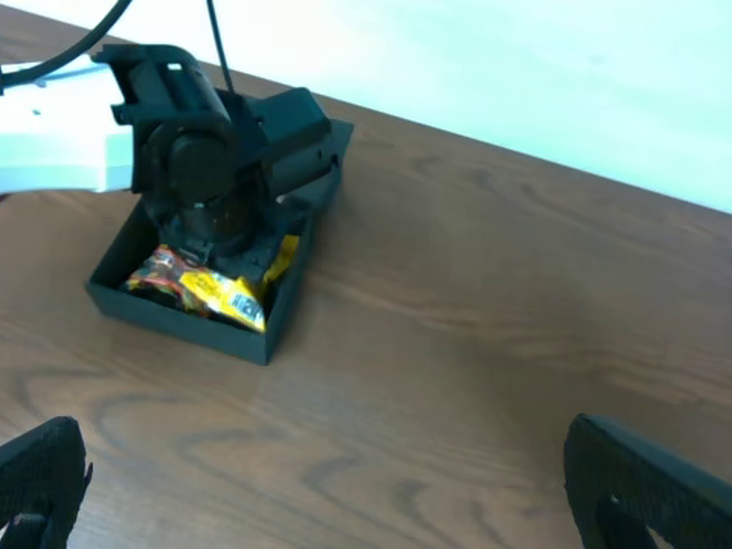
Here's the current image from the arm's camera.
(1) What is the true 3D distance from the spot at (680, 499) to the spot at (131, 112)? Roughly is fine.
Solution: around 27 centimetres
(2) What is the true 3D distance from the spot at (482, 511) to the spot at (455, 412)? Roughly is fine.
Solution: around 10 centimetres
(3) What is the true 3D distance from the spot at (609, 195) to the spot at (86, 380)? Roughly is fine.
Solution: around 77 centimetres
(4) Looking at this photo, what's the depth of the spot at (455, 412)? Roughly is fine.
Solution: around 57 centimetres
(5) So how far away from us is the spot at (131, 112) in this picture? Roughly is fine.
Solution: around 25 centimetres
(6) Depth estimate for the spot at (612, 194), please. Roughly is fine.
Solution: around 80 centimetres
